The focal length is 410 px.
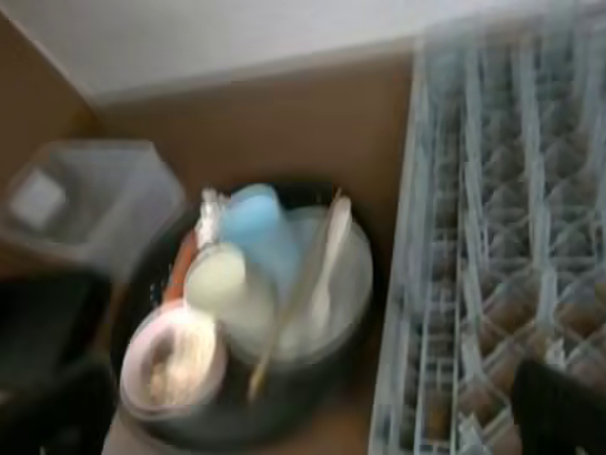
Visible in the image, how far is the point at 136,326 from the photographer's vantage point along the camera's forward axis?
54.0cm

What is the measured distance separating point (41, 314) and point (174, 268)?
26.6cm

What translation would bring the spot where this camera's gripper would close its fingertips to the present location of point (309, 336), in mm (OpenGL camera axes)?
(6, -79, -331)

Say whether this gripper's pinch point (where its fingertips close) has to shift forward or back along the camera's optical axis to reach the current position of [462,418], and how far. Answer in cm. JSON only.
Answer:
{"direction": "forward", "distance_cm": 23.2}

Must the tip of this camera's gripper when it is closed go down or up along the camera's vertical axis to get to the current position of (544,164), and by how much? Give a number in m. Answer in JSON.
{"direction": "up", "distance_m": 0.099}

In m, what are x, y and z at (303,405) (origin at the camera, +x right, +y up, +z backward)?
(0.001, -0.169, -0.390)

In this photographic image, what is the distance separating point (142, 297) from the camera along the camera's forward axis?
0.565 metres

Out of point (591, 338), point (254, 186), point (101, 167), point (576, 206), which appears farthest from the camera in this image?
point (101, 167)

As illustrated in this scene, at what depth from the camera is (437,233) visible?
0.422 meters

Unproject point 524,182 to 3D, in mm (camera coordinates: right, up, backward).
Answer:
(225, 46, -410)

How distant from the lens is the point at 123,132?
87.7 centimetres

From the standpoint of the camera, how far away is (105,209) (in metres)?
0.737

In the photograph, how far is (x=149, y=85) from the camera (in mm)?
948

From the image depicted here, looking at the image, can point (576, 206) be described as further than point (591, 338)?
Yes

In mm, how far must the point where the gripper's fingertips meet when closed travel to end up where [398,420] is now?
237

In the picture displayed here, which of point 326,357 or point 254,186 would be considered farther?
point 254,186

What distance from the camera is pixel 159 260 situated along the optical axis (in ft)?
1.947

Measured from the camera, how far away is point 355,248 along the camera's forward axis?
0.461 m

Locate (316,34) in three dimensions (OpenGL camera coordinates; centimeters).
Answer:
(2.3, 33.6, -71.1)

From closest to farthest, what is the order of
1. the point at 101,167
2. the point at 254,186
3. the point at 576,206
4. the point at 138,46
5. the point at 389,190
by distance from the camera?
1. the point at 576,206
2. the point at 389,190
3. the point at 254,186
4. the point at 101,167
5. the point at 138,46

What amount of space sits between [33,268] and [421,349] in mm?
689

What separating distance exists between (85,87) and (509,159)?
1.015 metres

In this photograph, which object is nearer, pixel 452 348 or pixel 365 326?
pixel 452 348

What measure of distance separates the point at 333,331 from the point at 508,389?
0.538ft

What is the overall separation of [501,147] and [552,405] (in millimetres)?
422

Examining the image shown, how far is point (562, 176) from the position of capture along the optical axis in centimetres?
40.1

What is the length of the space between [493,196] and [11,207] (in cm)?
81.7
